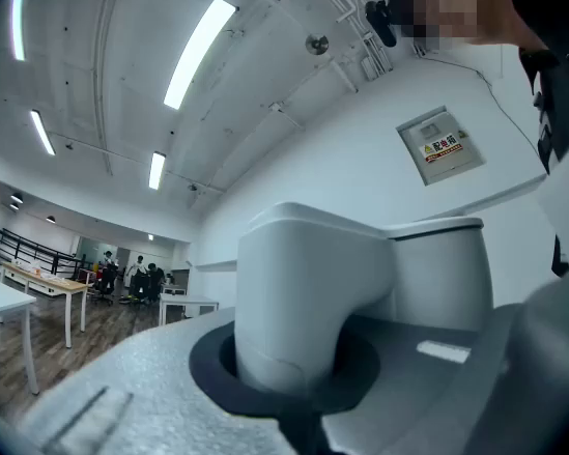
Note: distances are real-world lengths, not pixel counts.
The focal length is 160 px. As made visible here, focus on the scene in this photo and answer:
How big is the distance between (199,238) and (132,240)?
12.724ft

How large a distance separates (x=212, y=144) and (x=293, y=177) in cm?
149.2

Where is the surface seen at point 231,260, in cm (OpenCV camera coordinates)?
(-74.5, 47.4, 211.1)

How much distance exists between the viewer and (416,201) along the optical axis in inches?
30.76

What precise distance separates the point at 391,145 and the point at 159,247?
729.3cm

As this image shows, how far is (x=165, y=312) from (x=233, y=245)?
1.493 m

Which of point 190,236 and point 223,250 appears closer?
point 223,250

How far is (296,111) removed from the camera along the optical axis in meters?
1.520

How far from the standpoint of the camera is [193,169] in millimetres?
2563

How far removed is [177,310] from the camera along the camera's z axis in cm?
364.8

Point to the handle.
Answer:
(303, 295)

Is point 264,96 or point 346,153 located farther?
point 264,96

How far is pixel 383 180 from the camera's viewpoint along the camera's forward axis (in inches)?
37.36

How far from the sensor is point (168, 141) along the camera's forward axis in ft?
6.486

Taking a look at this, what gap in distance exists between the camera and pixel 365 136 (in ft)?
3.580

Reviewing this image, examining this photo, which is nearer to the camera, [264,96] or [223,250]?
[264,96]

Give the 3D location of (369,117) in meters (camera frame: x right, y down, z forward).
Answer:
(0.737, -0.927, 1.079)

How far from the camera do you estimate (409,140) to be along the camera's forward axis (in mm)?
836
